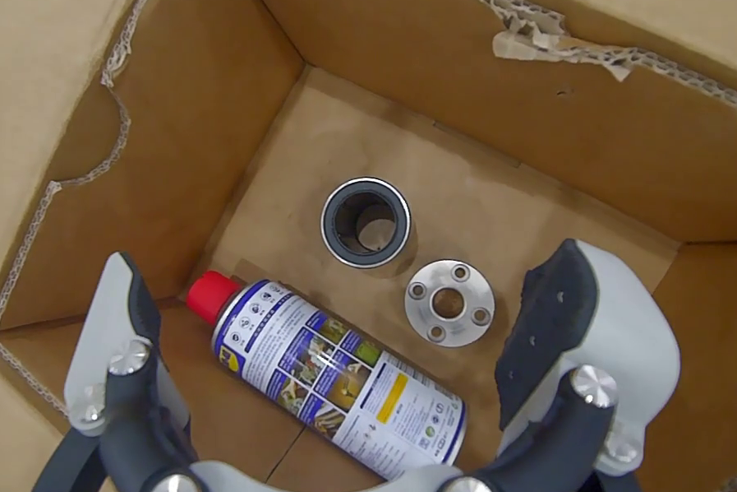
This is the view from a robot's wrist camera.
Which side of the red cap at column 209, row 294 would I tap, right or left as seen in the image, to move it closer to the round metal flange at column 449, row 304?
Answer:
left
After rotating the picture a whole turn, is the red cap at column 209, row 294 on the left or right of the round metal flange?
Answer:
left
